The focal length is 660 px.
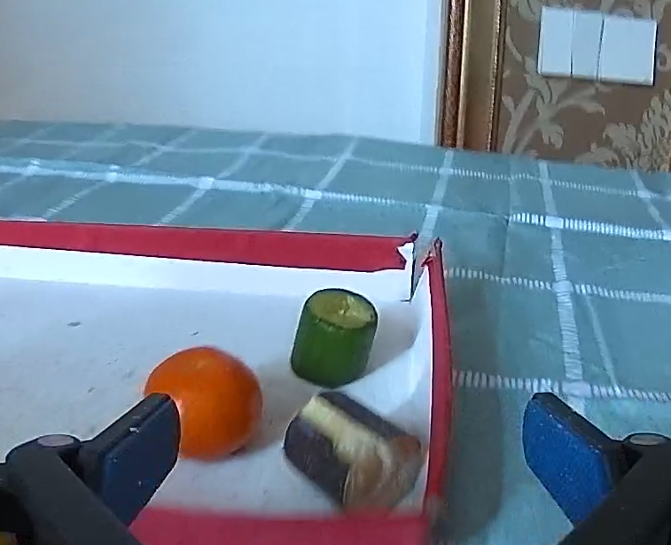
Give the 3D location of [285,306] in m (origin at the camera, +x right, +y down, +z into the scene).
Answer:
(-0.025, 0.017, 0.339)

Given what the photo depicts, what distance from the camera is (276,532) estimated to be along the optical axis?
176 millimetres

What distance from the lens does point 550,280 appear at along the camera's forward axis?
382 mm

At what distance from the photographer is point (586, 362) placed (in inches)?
11.92

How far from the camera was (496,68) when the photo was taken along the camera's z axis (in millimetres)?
805

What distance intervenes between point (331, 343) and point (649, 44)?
75.9cm

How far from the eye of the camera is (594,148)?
0.858 meters

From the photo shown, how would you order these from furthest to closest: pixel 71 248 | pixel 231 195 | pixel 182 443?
1. pixel 231 195
2. pixel 71 248
3. pixel 182 443

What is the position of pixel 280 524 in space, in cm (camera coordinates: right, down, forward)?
(-1.5, 7.0, 17.4)

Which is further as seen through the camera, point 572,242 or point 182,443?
point 572,242

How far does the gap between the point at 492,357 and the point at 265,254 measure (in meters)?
0.128

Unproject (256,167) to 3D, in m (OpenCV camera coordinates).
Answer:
(-0.068, -0.089, 0.562)

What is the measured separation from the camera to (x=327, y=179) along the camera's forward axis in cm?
53.7

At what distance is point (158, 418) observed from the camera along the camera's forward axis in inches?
4.63

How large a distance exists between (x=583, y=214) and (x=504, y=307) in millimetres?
176

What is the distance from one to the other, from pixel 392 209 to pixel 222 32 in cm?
51.8

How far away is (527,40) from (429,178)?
0.371 metres

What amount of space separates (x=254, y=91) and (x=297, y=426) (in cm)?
75.2

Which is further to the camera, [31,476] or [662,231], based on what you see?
[662,231]

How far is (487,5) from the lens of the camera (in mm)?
768

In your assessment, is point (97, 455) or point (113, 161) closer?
point (97, 455)

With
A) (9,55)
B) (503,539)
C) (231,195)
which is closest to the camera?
(503,539)

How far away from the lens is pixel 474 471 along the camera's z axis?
23.6 cm
